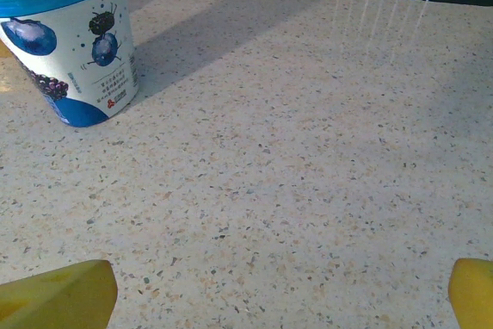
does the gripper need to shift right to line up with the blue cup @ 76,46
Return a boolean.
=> False
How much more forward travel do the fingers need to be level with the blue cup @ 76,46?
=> 0.129 m.
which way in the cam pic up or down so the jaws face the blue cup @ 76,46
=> Up.
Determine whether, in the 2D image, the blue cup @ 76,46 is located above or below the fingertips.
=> Above.
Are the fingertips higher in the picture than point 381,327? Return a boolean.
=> True.
